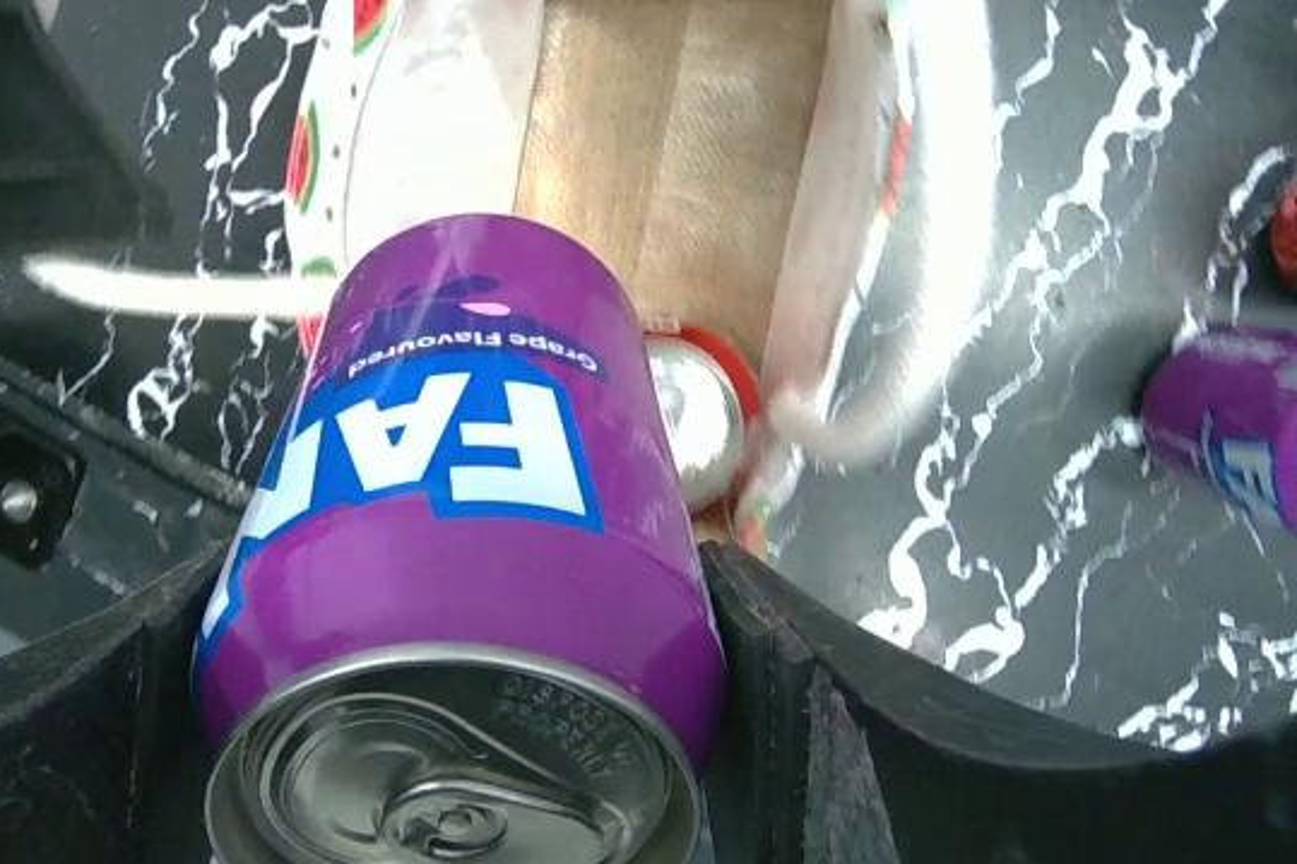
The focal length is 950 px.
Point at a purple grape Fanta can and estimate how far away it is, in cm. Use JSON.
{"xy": [460, 660], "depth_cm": 9.4}
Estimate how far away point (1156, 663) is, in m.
0.386
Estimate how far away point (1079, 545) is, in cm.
38.3
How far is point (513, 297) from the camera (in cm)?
14.9
